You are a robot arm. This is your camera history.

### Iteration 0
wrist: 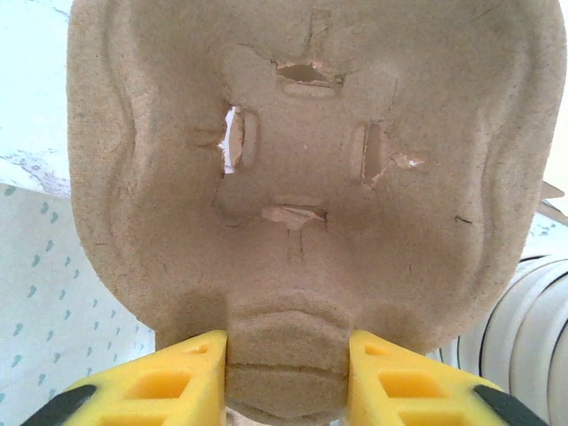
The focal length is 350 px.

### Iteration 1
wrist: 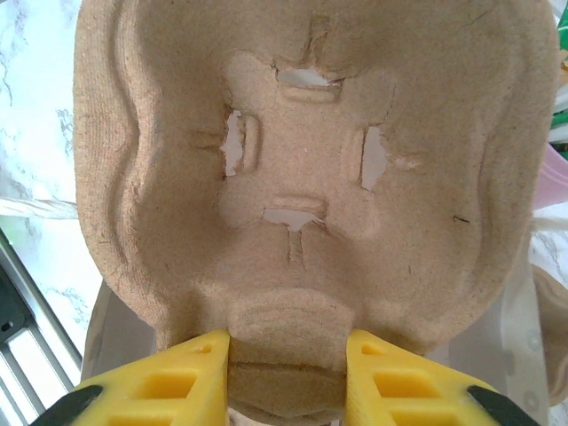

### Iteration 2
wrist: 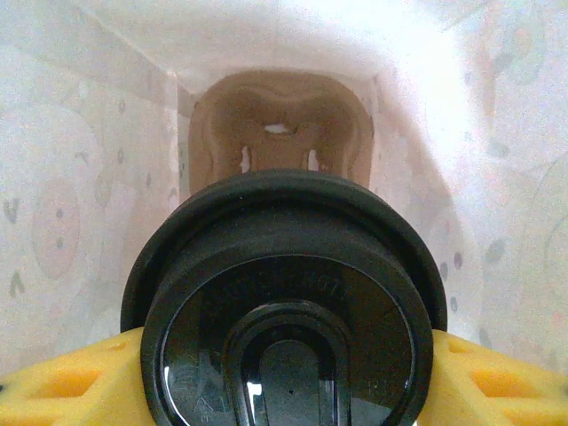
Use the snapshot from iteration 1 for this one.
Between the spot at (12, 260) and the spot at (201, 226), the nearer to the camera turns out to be the spot at (201, 226).
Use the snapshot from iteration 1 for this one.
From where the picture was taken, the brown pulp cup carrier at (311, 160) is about 4.4 inches away.

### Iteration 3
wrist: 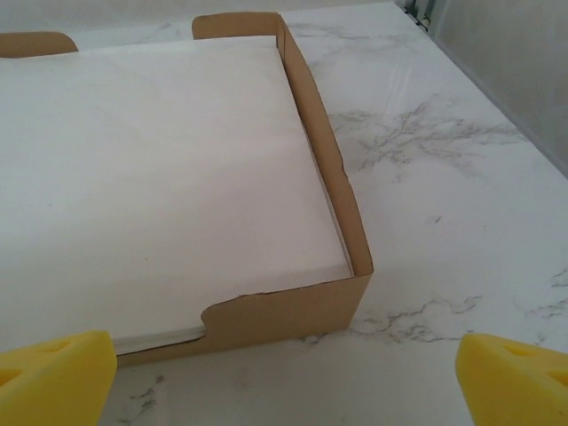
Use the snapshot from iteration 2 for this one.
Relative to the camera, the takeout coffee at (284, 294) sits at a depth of 2.9 inches.
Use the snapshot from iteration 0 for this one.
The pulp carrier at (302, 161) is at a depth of 4.1 inches.
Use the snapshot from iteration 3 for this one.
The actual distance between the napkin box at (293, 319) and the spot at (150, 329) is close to 2.2 inches.
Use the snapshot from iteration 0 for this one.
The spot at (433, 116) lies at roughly 3.6 inches from the camera.
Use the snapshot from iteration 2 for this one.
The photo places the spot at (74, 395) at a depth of 2.7 inches.
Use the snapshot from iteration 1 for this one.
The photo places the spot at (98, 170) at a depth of 3.1 inches.
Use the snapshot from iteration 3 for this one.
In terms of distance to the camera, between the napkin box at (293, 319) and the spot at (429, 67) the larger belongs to the spot at (429, 67).
